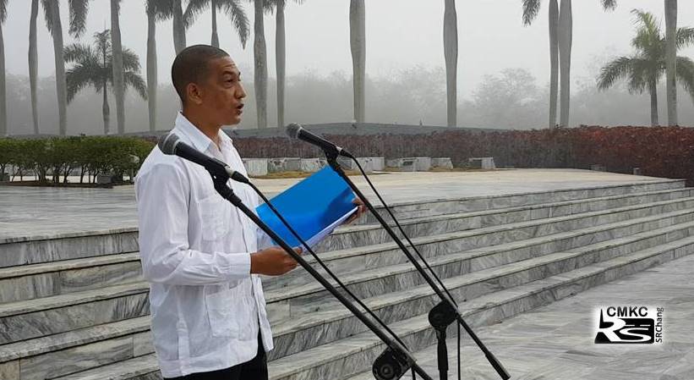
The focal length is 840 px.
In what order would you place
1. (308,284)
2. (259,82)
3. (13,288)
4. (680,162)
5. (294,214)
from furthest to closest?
(259,82)
(680,162)
(308,284)
(13,288)
(294,214)

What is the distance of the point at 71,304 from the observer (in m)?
4.55

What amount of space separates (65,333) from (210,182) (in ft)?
8.07

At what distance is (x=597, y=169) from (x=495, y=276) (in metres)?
16.0

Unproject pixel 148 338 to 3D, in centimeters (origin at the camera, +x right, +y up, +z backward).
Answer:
(-112, -84, -476)

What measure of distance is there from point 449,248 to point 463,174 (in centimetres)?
1143

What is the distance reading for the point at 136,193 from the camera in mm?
2406

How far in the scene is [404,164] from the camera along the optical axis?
23391 millimetres

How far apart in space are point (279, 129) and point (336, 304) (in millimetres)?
25831

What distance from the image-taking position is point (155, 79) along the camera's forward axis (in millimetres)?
41531

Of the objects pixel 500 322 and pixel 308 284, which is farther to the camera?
pixel 500 322

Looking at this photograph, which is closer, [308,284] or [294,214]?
[294,214]

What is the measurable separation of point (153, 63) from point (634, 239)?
3363 cm

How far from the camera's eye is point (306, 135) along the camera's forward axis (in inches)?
100

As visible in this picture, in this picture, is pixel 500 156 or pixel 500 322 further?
pixel 500 156

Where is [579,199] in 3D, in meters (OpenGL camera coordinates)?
(3.42, -0.14, -12.42)

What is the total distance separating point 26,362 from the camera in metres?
4.08

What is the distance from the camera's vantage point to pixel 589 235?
1072 cm

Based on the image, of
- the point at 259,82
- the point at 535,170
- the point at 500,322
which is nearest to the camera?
the point at 500,322

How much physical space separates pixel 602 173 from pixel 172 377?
19.1 meters

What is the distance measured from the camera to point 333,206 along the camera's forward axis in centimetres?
251

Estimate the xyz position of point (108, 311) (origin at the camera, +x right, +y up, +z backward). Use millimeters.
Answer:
(-1356, -692, -4801)

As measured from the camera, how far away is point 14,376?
13.2 feet
